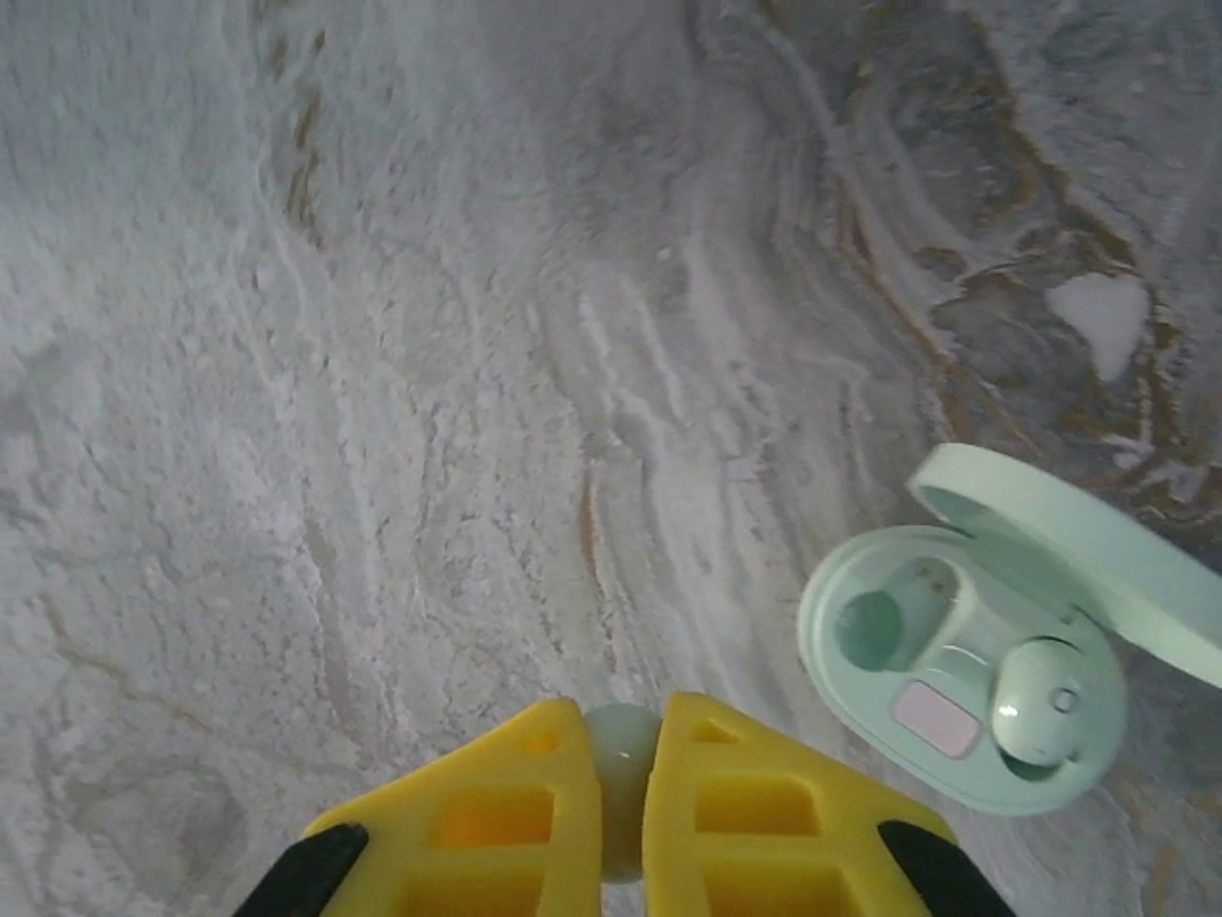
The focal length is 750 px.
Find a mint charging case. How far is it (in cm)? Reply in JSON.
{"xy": [913, 612], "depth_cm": 13.2}
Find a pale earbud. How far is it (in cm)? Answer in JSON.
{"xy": [1037, 696], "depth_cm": 12.5}
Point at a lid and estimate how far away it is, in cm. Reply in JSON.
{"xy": [1165, 597], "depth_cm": 9.6}
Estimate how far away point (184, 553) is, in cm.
15.8
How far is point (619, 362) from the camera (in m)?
0.154
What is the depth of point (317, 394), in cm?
15.8
